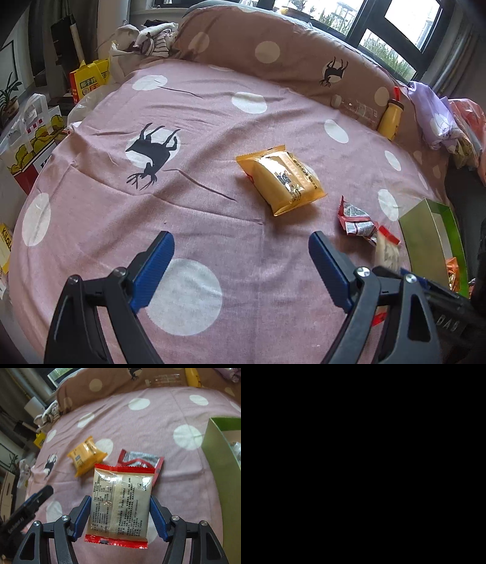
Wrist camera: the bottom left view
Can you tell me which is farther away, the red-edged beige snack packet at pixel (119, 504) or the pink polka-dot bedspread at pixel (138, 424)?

the pink polka-dot bedspread

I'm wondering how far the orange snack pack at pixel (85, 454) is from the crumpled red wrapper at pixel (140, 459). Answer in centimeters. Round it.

12 centimeters

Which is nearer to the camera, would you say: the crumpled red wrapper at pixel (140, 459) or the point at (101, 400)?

the crumpled red wrapper at pixel (140, 459)

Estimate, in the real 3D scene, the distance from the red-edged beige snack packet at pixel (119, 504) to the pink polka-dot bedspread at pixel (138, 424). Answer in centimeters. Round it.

20 centimeters

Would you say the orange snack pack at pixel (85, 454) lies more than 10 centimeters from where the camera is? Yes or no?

yes

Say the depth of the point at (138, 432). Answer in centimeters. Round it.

23 centimeters

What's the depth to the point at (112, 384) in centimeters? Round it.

38 centimeters

